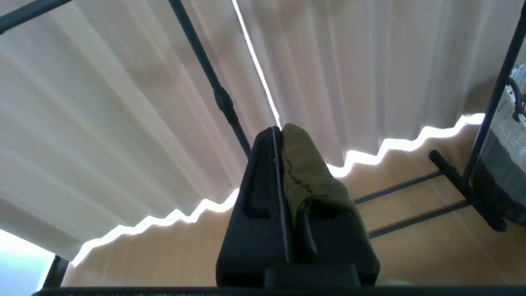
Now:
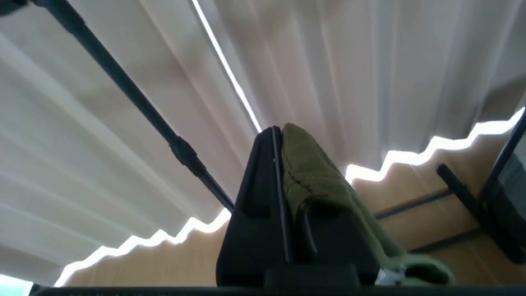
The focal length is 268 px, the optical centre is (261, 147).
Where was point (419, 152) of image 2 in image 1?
[412, 139]
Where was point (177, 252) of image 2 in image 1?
[190, 231]
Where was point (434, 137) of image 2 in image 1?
[425, 127]
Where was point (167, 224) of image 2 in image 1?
[183, 203]
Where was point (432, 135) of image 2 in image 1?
[423, 125]
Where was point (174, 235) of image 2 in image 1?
[188, 214]
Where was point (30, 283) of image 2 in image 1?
[53, 255]
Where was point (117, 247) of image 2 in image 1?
[133, 226]
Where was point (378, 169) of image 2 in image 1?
[375, 154]
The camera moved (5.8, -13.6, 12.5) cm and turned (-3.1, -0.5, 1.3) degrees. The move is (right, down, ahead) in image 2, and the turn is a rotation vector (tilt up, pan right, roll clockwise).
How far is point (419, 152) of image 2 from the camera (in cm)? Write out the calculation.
Same point in image 1: (412, 139)
Lens distortion: small
With the camera's turn undone = (412, 139) rotated by (3.1, 0.5, -1.3) degrees = (415, 121)
Shift in y = 121 - 152 = -31 px
Pixels from centre = 121 - 147 = -26 px
Depth = (focal length * move down - pixels from centre * move ahead) / shift = (268 * (-13.6) - (-26) * 12.5) / (-31) = (-3644.8 - (-325)) / (-31) = -3319.8 / (-31) = 107.1 cm
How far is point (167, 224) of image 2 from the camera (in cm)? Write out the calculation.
Same point in image 1: (183, 203)
Lens distortion: small
With the camera's turn undone = (183, 203) rotated by (3.1, 0.5, -1.3) degrees = (187, 190)
Shift in y = 190 - 224 = -34 px
Pixels from centre = 190 - 147 = 43 px
Depth = (focal length * move down - pixels from centre * move ahead) / shift = (268 * (-13.6) - 43 * 12.5) / (-34) = (-3644.8 - 537.5) / (-34) = -4182.3 / (-34) = 123.0 cm
